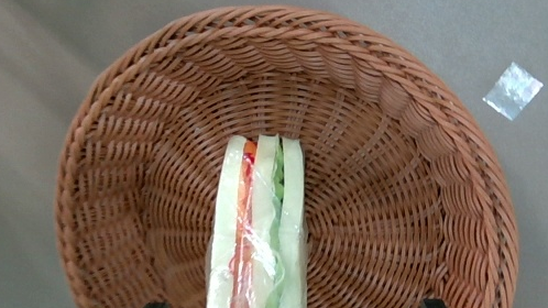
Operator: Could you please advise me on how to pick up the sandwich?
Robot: Please grip it gently so that the soft bread isn't squashed and the filling stays in place.
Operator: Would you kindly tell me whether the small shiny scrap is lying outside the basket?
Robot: Yes, the small shiny scrap is lying outside the basket.
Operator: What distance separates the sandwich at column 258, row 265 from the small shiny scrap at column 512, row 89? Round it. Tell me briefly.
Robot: I'd say 0.19m.
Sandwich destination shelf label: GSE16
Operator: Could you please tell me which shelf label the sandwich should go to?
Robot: The sandwich should go to the shelf labelled GSE16.
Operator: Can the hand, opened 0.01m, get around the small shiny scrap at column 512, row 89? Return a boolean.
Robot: false
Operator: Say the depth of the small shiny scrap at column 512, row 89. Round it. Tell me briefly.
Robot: Around 0.27m.
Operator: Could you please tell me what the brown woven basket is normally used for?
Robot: Holding or carrying items.
